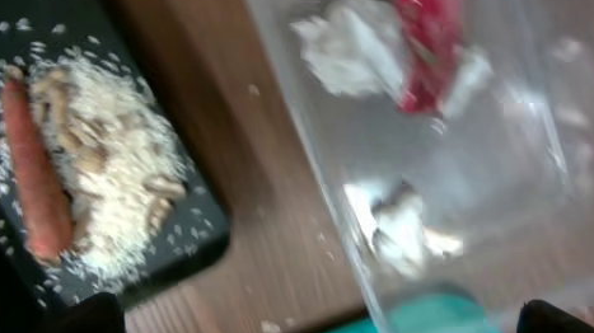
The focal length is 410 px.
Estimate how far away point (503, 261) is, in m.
0.325
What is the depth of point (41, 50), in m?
0.294
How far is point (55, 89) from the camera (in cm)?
29.2
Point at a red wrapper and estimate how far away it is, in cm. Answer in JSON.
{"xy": [424, 4], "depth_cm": 24.8}
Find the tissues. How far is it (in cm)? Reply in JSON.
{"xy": [346, 48], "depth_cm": 26.3}
